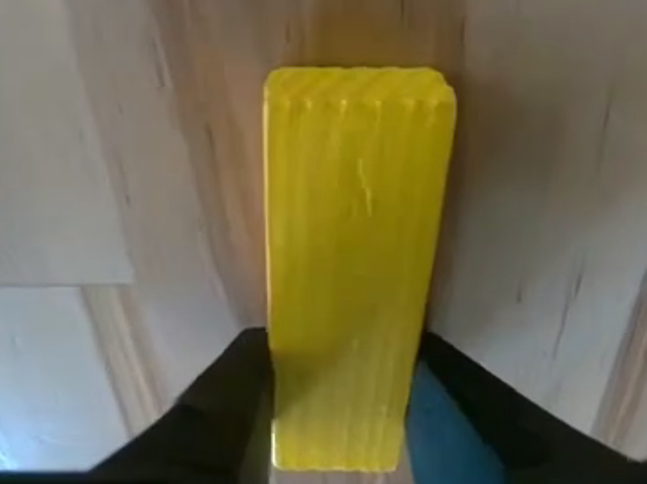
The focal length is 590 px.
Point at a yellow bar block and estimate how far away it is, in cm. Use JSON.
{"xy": [358, 120], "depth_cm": 7.3}
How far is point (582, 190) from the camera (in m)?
0.089
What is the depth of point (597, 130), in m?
0.084
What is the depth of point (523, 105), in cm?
8.2
